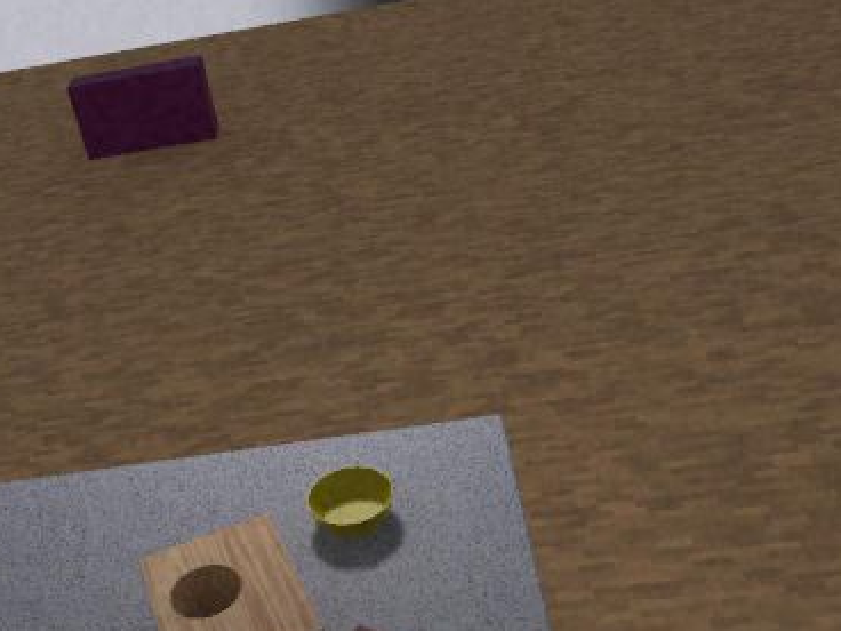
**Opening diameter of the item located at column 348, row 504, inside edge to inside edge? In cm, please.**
6

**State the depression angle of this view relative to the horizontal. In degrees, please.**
32

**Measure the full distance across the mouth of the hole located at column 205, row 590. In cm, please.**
5

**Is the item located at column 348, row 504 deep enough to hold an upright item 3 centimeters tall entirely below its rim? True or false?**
false

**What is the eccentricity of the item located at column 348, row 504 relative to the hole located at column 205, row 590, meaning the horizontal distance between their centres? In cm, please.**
15

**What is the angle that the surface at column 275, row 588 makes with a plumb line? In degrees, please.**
90

